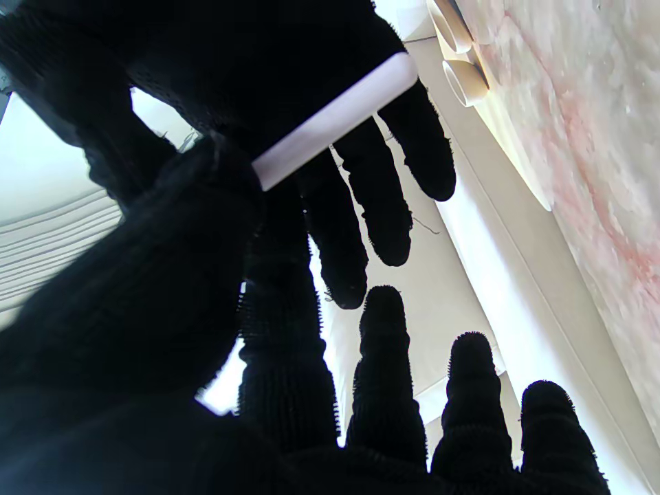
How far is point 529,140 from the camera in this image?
1.678 feet

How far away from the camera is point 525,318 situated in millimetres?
456

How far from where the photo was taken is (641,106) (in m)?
0.245

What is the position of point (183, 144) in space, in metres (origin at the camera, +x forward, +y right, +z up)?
(0.810, -0.297, 0.212)

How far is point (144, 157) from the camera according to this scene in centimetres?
11.1

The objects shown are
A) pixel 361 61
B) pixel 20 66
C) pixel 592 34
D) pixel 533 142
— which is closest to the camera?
pixel 20 66

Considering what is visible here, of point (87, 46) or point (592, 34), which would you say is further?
point (592, 34)

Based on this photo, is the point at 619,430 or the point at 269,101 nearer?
the point at 269,101

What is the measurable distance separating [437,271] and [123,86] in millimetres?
467

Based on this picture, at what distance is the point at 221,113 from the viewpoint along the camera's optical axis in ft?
0.482

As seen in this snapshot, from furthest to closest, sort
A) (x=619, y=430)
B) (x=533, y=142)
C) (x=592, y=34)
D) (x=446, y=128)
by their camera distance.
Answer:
(x=446, y=128) → (x=533, y=142) → (x=619, y=430) → (x=592, y=34)

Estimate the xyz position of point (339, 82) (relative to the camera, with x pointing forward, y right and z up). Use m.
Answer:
(0.151, 0.004, 0.066)

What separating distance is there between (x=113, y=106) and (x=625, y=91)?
32.8cm

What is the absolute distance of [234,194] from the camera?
0.079 meters

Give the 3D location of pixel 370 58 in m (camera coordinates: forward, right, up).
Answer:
(0.150, 0.016, 0.075)

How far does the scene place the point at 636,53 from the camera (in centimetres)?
23.6

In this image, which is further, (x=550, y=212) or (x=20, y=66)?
(x=550, y=212)

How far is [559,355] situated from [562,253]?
0.458ft

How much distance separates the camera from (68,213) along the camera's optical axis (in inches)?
33.35

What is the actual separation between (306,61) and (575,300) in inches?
18.30

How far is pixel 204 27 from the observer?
0.134 meters

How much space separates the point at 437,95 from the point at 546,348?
0.467 meters

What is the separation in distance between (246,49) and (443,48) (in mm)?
708
